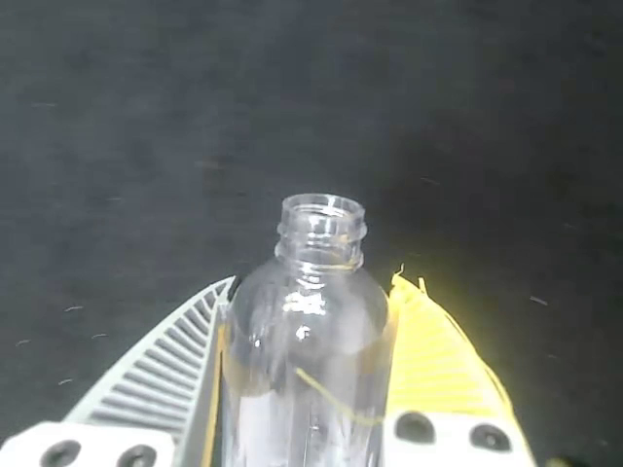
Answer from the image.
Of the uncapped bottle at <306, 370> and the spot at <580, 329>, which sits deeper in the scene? The spot at <580, 329>.
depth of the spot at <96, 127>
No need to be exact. 0.17 m.
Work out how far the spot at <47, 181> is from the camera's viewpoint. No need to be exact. 0.17 m.
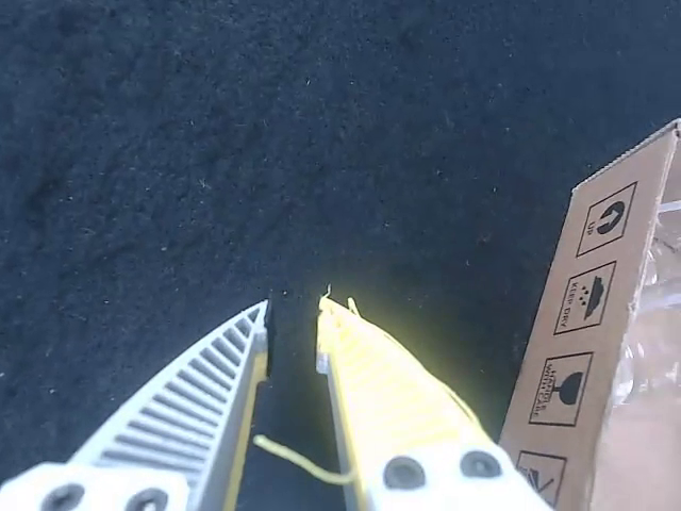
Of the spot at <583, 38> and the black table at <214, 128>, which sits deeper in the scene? The spot at <583, 38>.
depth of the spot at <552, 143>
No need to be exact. 0.21 m.
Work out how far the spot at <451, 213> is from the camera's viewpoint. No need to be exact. 0.19 m.
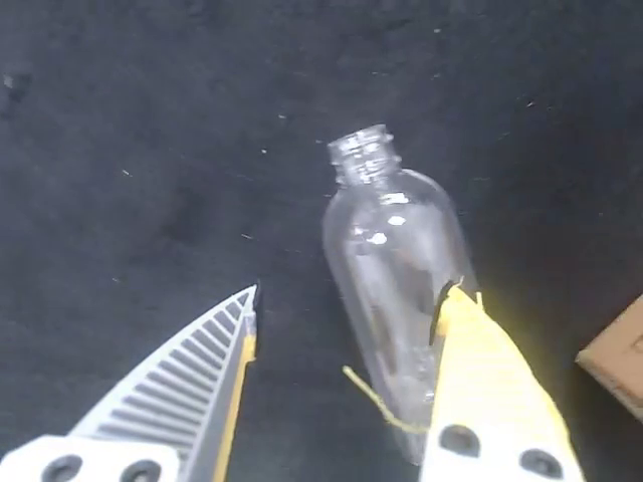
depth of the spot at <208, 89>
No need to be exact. 0.15 m.
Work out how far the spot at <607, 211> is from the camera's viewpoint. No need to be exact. 0.17 m.
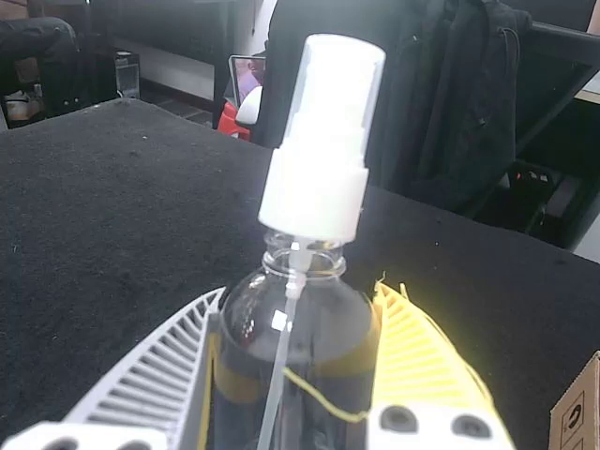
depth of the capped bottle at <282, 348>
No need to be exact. 0.10 m.
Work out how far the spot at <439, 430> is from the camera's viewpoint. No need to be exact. 0.07 m.
